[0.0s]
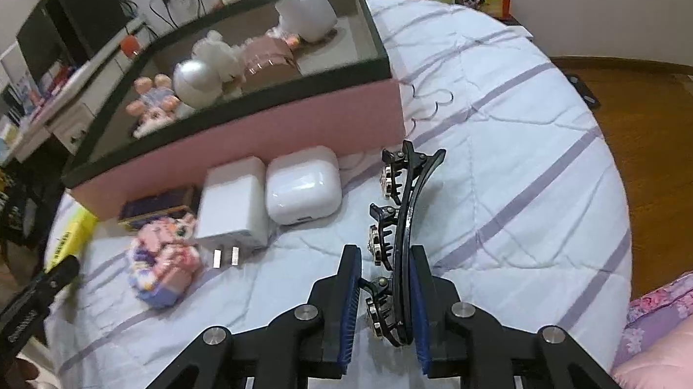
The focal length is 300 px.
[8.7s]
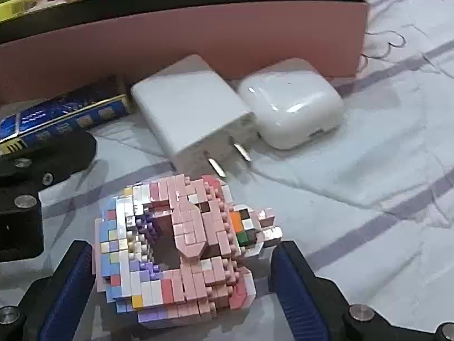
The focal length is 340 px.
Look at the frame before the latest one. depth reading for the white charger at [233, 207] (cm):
14.9
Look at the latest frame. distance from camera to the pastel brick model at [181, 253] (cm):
10.0
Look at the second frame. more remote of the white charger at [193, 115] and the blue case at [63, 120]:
blue case
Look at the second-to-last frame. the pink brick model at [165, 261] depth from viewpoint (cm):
13.2
